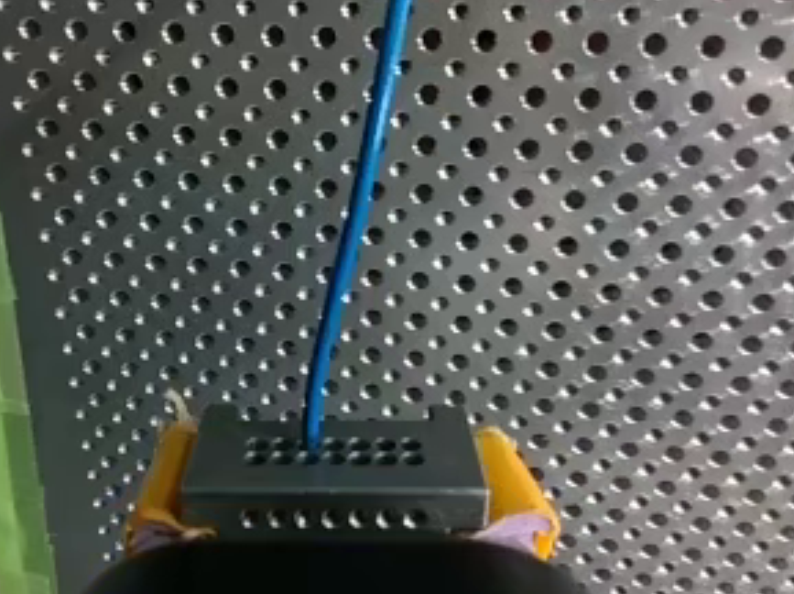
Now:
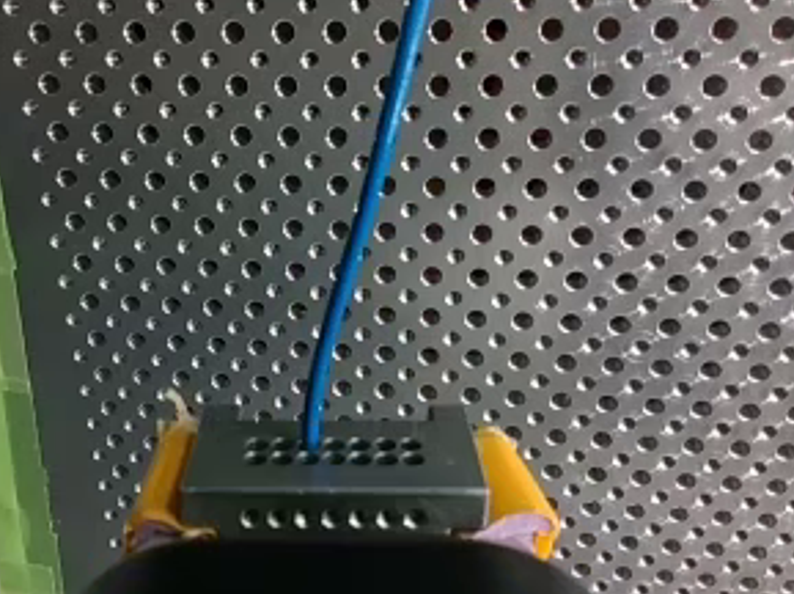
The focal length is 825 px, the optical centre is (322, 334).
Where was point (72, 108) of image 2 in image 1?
[72, 151]
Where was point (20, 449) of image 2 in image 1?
[17, 466]
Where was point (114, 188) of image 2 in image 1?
[111, 227]
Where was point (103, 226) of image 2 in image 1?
[99, 263]
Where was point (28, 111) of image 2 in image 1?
[30, 152]
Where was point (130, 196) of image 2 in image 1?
[127, 235]
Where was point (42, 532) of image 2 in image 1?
[37, 543]
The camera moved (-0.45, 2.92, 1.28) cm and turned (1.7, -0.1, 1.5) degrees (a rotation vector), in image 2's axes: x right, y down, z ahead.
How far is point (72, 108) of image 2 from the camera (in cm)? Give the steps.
Same point in image 1: (72, 151)
Lens distortion: small
With the camera's turn undone = (72, 151) rotated by (-1.7, 0.1, -1.5) degrees = (71, 183)
Shift in y = 183 − 108 = 75 px
Pixels from centre = 183 − 334 = -151 px
Depth = (focal length × move down − pixels from centre × move ahead) ÷ shift = (825 × 2.92 − (-151) × 1.28) ÷ 75 = (2409 − (-193.28)) ÷ 75 = 2602.28 ÷ 75 = 34.7 cm
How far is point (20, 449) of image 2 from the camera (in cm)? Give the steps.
Same point in image 1: (17, 466)
Lens distortion: small
With the camera's turn undone = (17, 466) rotated by (-1.7, 0.1, -1.5) degrees = (21, 499)
Shift in y = 499 − 449 = 50 px
Pixels from centre = 499 − 334 = 165 px
Depth = (focal length × move down − pixels from centre × move ahead) ÷ shift = (825 × 2.92 − 165 × 1.28) ÷ 50 = (2409 − 211.2) ÷ 50 = 2197.8 ÷ 50 = 44.0 cm
